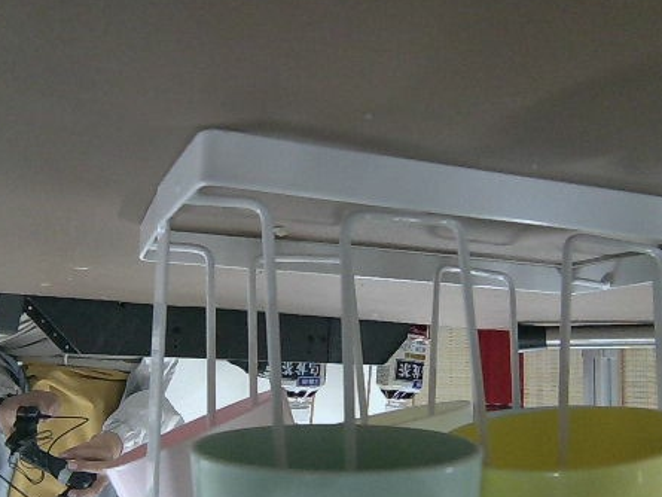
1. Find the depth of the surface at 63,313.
56.9 centimetres
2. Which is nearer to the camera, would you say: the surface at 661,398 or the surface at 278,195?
the surface at 278,195
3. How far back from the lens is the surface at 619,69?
13.7 centimetres
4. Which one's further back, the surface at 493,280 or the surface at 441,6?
the surface at 493,280
